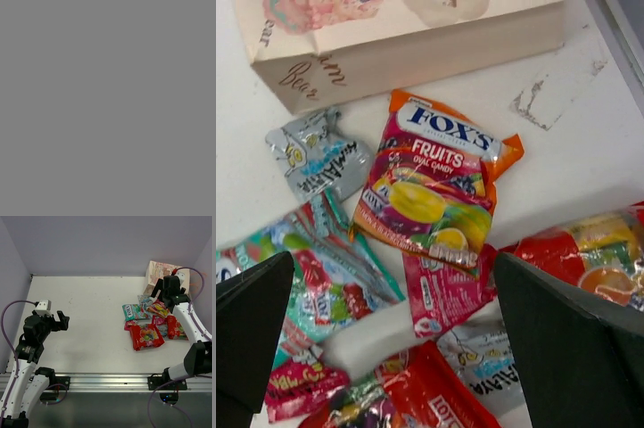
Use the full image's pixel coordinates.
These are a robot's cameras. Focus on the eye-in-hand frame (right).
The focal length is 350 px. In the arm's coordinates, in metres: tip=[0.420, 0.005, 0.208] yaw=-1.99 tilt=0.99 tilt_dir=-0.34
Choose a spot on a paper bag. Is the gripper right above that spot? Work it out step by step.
Paper bag: at (398, 37)
Spot straight below the gripper: (416, 259)
Error right in the picture ≈ -0.007 m
Error up in the picture ≈ 0.161 m
Picture right, in the arm's axes = (cos(yaw), sin(yaw)) = (cos(-1.99), sin(-1.99)) = (-0.407, -0.913)
Picture up, in the arm's axes = (-sin(yaw), cos(yaw)) = (0.913, -0.407)
Move = error right × picture right + error up × picture up = -0.007 × (-0.407, -0.913) + 0.161 × (0.913, -0.407) = (0.150, -0.059) m
New position = tip + move = (0.420, 0.005) + (0.150, -0.059) = (0.570, -0.054) m
Length of the move = √(0.150² + (-0.059)²) = 0.161 m
Lined up (within 0.02 m)? 0.161 ≥ 0.02, so no
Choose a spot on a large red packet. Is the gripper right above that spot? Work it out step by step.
Large red packet: at (433, 402)
Spot straight below the gripper: (416, 259)
Error right in the picture ≈ 0.015 m
Error up in the picture ≈ -0.114 m
Picture right, in the arm's axes = (cos(yaw), sin(yaw)) = (cos(-1.99), sin(-1.99)) = (-0.407, -0.913)
Picture up, in the arm's axes = (-sin(yaw), cos(yaw)) = (0.913, -0.407)
Move = error right × picture right + error up × picture up = 0.015 × (-0.407, -0.913) + (-0.114) × (0.913, -0.407) = (-0.110, 0.033) m
New position = tip + move = (0.420, 0.005) + (-0.110, 0.033) = (0.310, 0.038) m
Length of the move = √((-0.110)² + 0.033²) = 0.115 m
Lined up (within 0.02 m)? 0.115 ≥ 0.02, so no
